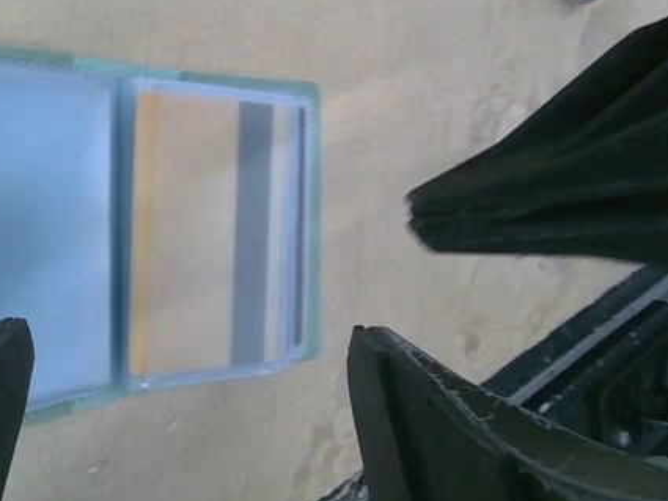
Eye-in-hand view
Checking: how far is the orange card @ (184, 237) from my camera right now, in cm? 20.6 cm
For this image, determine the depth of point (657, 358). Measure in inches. 19.1 in
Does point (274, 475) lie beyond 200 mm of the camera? Yes
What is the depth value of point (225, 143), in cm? 21.1 cm
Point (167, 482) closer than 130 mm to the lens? No
